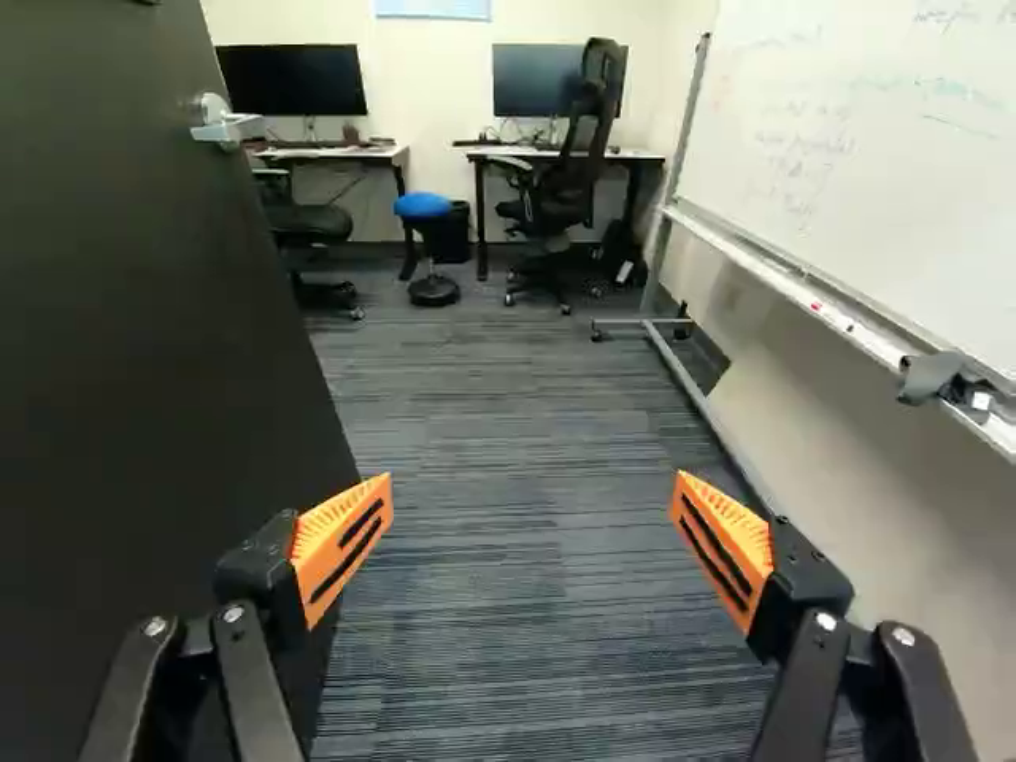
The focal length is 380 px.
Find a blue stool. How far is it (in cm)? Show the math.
Position in the image: (424, 213)
Edges: (421, 192), (432, 305)
Size in pixels = √((432 - 421)² + (305 - 192)²) = 114 px
True size ≈ 61.5 cm
Depth = focal length × true size / size in pixels = 380 × 61.5 / 114 = 205.0 cm
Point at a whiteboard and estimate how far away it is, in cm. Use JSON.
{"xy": [854, 127], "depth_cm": 79.7}
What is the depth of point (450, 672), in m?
0.852
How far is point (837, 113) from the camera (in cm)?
83.6
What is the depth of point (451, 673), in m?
0.849
